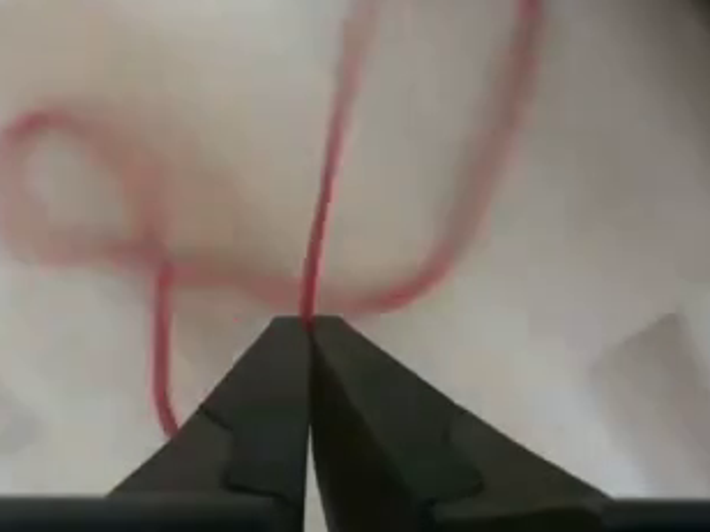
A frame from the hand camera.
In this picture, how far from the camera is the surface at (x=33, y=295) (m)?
About 0.135 m from the camera.
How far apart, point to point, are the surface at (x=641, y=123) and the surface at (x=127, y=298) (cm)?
It's about 9.3 cm.
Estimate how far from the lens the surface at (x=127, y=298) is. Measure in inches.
The camera is 5.3 in from the surface at (x=127, y=298).
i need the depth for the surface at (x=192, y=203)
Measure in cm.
Maybe 13.0 cm.
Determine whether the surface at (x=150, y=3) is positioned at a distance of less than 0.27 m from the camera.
Yes.
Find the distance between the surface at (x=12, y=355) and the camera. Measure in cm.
About 13.8 cm from the camera.
